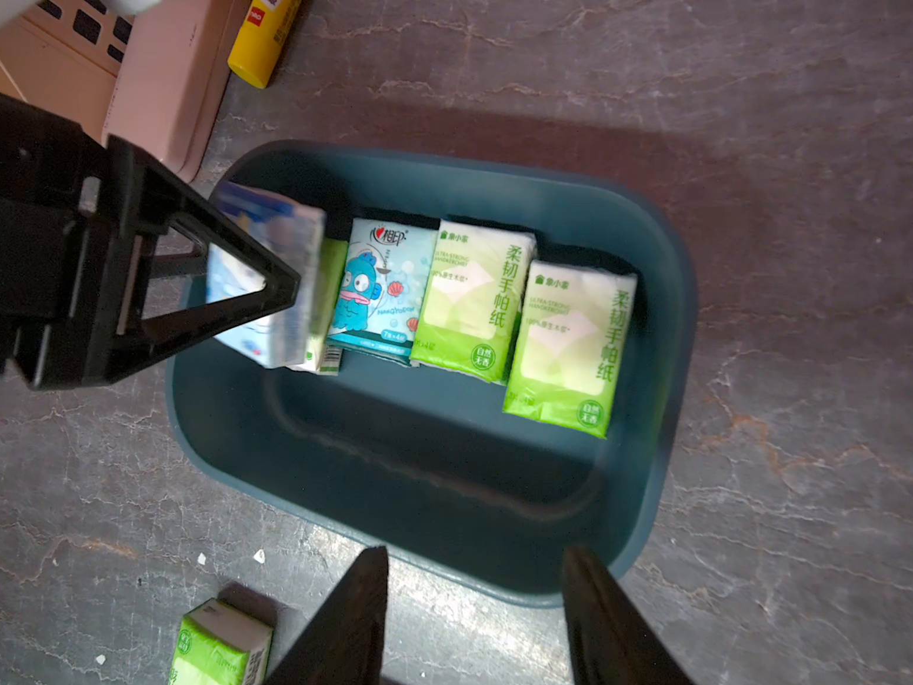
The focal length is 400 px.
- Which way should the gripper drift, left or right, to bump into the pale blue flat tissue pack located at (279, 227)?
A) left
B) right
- A
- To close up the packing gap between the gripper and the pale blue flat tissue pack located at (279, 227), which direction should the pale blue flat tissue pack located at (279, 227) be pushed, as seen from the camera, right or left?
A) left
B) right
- B
